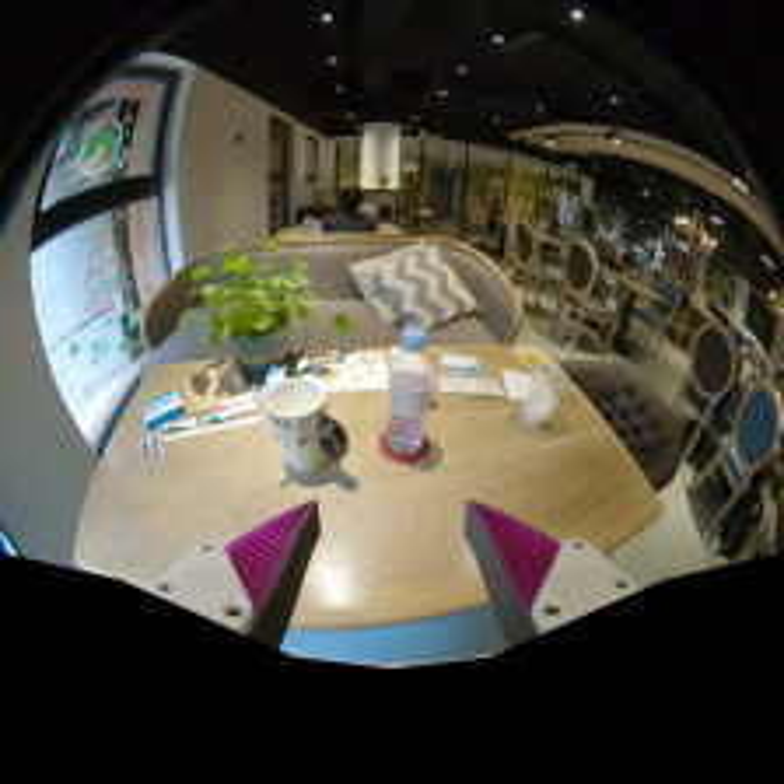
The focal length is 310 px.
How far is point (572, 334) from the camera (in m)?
2.774
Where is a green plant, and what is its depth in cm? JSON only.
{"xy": [260, 299], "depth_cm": 54.1}
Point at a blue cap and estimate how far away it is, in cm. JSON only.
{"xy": [414, 337], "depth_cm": 40.4}
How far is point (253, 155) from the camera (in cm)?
216.5
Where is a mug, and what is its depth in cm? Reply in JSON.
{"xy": [309, 439], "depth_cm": 42.2}
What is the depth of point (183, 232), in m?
1.378
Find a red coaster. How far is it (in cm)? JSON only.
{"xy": [421, 449], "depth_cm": 52.4}
